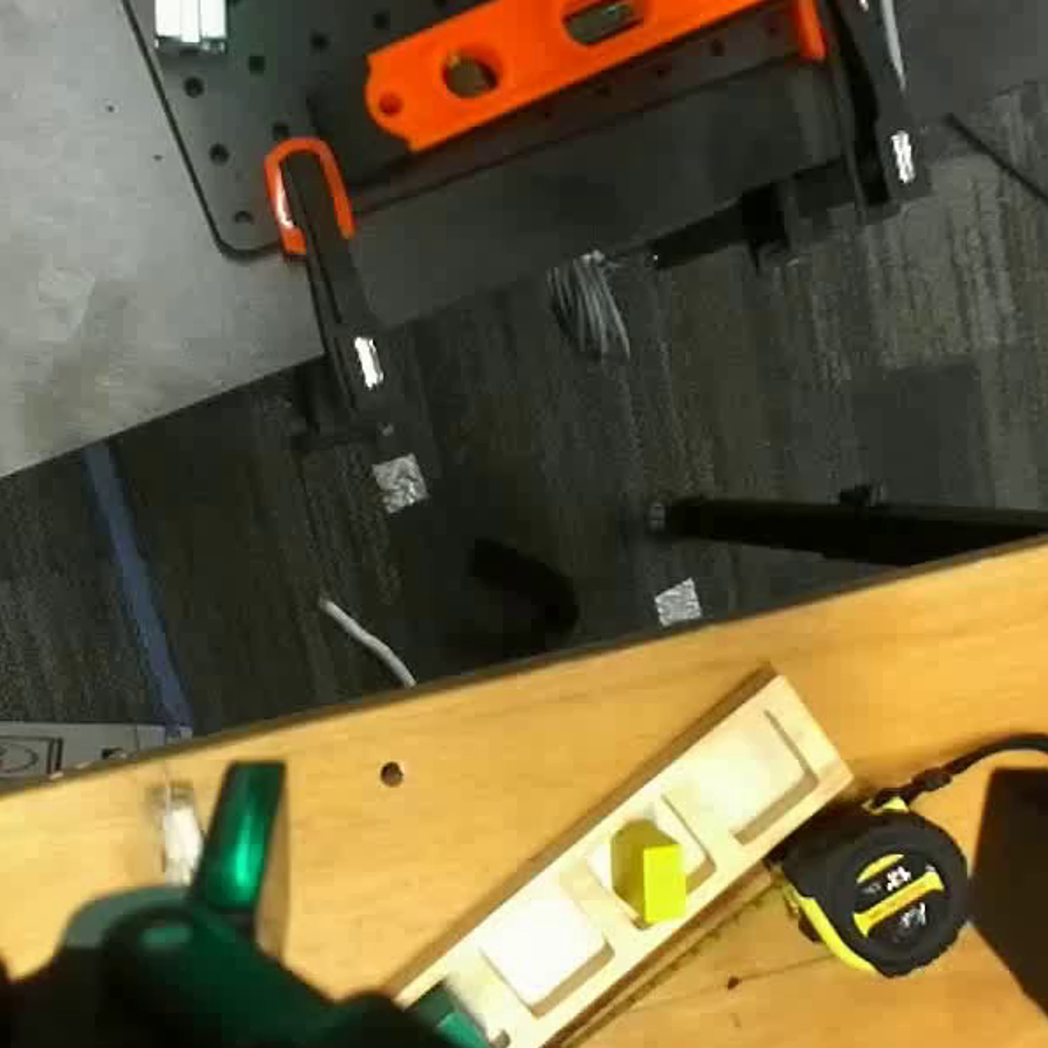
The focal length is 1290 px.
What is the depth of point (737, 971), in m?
0.511
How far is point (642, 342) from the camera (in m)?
1.361
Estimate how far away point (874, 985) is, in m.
0.529
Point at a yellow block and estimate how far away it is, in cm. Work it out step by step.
Pixel: (651, 876)
Endpoints: (634, 821), (664, 922)
Size in pixels = sqrt((664 - 634)^2 + (922 - 821)^2) = 105 px
True size ≈ 3.8 cm
Depth = focal length * true size / size in pixels = 1290 * 3.8 / 105 = 46.7 cm
